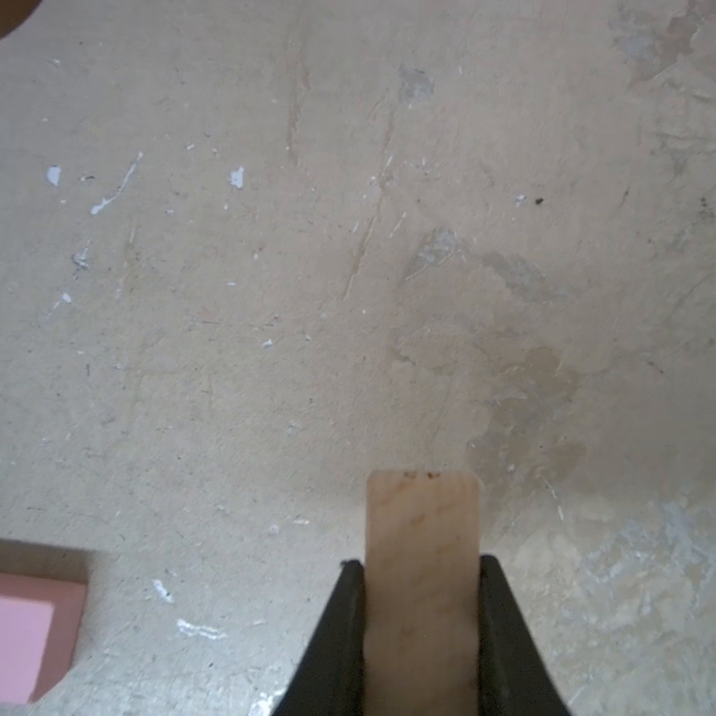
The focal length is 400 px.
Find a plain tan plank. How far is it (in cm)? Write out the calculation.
Pixel: (422, 508)
Endpoints: (366, 593), (477, 593)
Span in the image = 477 − 366 = 111 px
Real span ≈ 2.2 cm
Distance = focal length × real span ÷ span in the image = 400 × 2.2 ÷ 111 = 7.9 cm
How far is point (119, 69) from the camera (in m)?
0.17
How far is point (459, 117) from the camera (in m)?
0.18
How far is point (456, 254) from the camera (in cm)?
17.1
